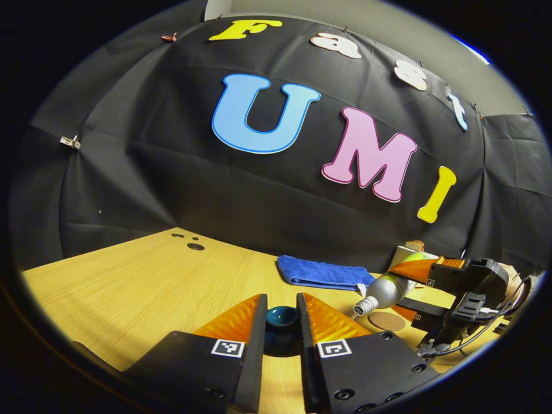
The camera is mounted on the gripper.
Operator: How far does the folded blue towel at (x=322, y=272) lie from the point of view of this shot in centimeters?
Robot: 52.3
Operator: Is the spot at pixel (x=309, y=152) more remote from the camera than the teal teacup lid at (x=282, y=317)? (yes/no)
Robot: Yes.
Operator: The table at (x=145, y=281) closer than 10 cm to the lens? (yes/no)
Robot: No.
Operator: 50 cm — is the spot at pixel (x=349, y=258) closer than that to the camera? (yes/no)
Robot: No.
Operator: need distance the teal teacup lid at (x=282, y=317) to the spot at pixel (x=318, y=289)
[centimeters]
Robot: 39.1
Operator: Find the distance between the spot at pixel (x=318, y=289) and the camera. [centimeters]
Robot: 44.4
